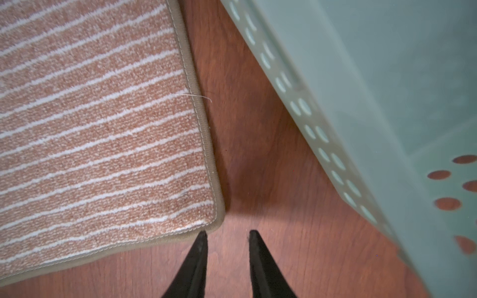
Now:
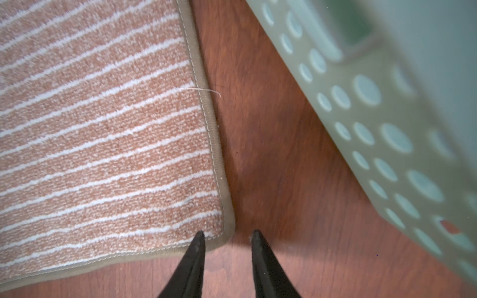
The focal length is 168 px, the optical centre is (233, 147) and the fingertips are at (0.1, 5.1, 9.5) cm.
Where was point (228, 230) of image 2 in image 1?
[219, 217]
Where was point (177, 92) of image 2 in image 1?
[173, 97]
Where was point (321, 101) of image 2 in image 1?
[293, 107]
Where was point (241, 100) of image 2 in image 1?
[229, 104]
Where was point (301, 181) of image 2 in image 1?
[281, 173]
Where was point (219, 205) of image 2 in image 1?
[211, 196]
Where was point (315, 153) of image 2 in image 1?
[292, 149]
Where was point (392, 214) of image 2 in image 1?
[347, 196]
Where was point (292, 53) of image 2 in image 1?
[269, 68]
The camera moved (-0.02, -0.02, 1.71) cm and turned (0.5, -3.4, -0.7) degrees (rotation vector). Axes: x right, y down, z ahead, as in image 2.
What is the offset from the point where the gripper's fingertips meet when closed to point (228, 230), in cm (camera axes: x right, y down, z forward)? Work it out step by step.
Match in image 1: (219, 217)
Lens distortion: small, but non-square pixels can throw off triangulation
Estimated depth ≈ 11.3 cm
Right of the camera ≈ -0.3 cm
Down from the camera ≈ 5.2 cm
From the fingertips = (right, down, depth) − fingertips = (-0.3, 5.2, 11.3) − (0.1, 5.1, 9.5) = (-0.4, 0.1, 1.8) cm
Between the fingers? no
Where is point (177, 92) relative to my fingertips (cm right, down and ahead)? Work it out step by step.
Match in image 1: (173, 97)
Lens distortion: small
Without the rotation = (173, 97) rotated by (-0.5, 3.4, 0.7) degrees = (185, 99)
Parallax in x = 185 − 177 = 8 px, too small to triangulate
Estimated depth ≈ 10.8 cm
Right of the camera ≈ -3.6 cm
Down from the camera ≈ -3.3 cm
From the fingertips = (right, down, depth) − fingertips = (-3.6, -3.3, 10.8) − (0.1, 5.1, 9.5) = (-3.7, -8.4, 1.3) cm
Between the fingers? no
